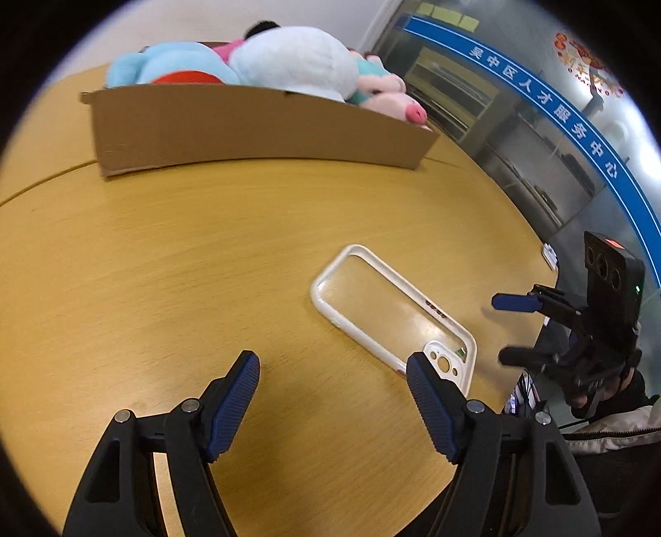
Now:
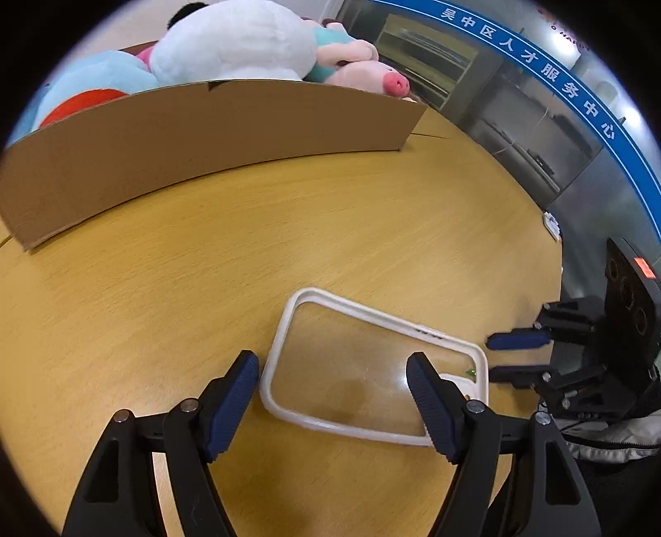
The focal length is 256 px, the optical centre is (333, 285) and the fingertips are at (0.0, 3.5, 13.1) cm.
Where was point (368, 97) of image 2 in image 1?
[393, 122]
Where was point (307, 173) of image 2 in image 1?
[341, 174]
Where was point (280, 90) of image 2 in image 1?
[332, 108]
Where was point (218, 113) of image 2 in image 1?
[286, 115]
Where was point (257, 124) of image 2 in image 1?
[311, 129]
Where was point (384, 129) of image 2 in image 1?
[403, 150]
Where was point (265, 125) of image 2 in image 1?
[316, 131]
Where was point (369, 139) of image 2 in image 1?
[391, 156]
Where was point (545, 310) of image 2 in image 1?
[536, 288]
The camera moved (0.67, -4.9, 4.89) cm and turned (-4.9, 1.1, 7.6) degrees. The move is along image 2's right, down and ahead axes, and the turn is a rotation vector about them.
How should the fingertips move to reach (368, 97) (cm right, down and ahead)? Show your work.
Same point in image 1: (393, 122)
Lens distortion: large, but it has little effect on this depth
With the camera's turn undone = (393, 122) rotated by (4.9, -1.1, -7.6) degrees = (367, 83)
Shift in y = 83 - 97 = -14 px
Pixels from centre = 83 - 285 = -202 px
Depth = (focal length * move down - pixels from centre * move ahead) / shift = (256 * (-4.9) - (-202) * 4.89) / (-14) = (-1254.4 - (-987.78)) / (-14) = -266.62 / (-14) = 19.0 cm
Right of the camera ≈ 3.3 cm
Down from the camera ≈ -17.6 cm
Offset = (right, down, depth) - fingertips = (3.3, -17.6, 19.0) - (0.0, 3.5, 13.1) = (3.3, -21.1, 5.9) cm
Is that point where the fingertips would close? no
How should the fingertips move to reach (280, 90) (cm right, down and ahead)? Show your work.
Same point in image 1: (332, 108)
Lens distortion: too large to triangulate
Depth by eye ≈ 14.6 cm
Right of the camera ≈ -3.9 cm
Down from the camera ≈ -14.4 cm
Offset = (right, down, depth) - fingertips = (-3.9, -14.4, 14.6) - (0.0, 3.5, 13.1) = (-3.9, -17.9, 1.5) cm
Is that point where the fingertips would close? no
